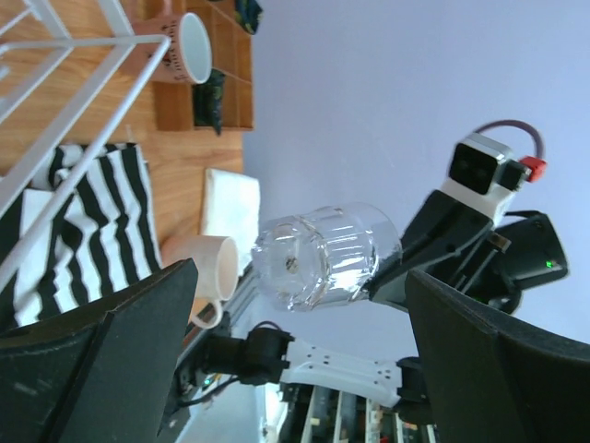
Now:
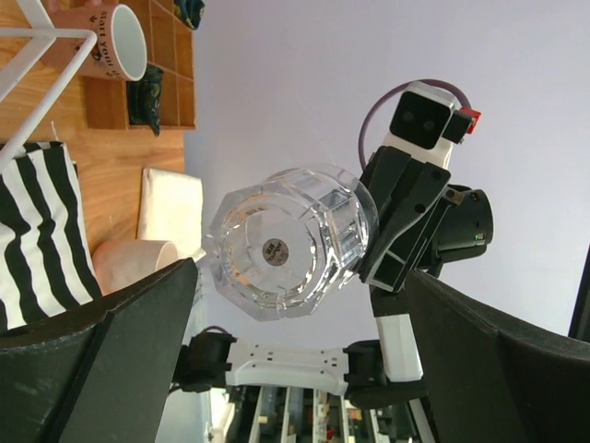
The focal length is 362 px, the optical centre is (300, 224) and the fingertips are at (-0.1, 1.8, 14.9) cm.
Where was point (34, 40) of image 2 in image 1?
[116, 48]
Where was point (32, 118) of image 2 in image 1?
[111, 121]
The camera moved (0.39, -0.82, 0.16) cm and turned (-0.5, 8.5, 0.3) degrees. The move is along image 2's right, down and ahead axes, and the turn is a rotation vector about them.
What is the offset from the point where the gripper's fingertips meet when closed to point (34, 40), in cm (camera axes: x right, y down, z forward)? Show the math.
Same point in image 1: (116, 48)
Lens distortion: small
Corrected for the turn = (116, 48) rotated by (0.5, -8.5, -0.3) degrees = (40, 28)
Parallax in y = 28 - 40 = -12 px
Pixels from centre = 28 - 224 = -196 px
Depth = (focal length * move down - pixels from centre * move ahead) / parallax = (362 * (-0.82) - (-196) * 0.16) / (-12) = (-296.84 - (-31.36)) / (-12) = -265.48 / (-12) = 22.1 cm
Right of the camera ≈ -16.5 cm
Down from the camera ≈ -11.4 cm
Offset = (right, down, depth) - fingertips = (-16.5, -11.4, 22.1) - (-0.1, 1.8, 14.9) = (-16.4, -13.2, 7.2) cm
Is that point where the fingertips would close? no
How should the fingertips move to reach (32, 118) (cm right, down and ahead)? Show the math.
Same point in image 1: (111, 121)
Lens distortion: small
Corrected for the turn = (111, 121) rotated by (0.5, -8.5, -0.3) degrees = (35, 109)
Parallax in y = 109 - 118 = -9 px, too small to triangulate
Estimated depth ≈ 17.1 cm
Right of the camera ≈ -12.9 cm
Down from the camera ≈ -5.1 cm
Offset = (right, down, depth) - fingertips = (-12.9, -5.1, 17.1) - (-0.1, 1.8, 14.9) = (-12.8, -6.9, 2.2) cm
Is that point where the fingertips would close? no
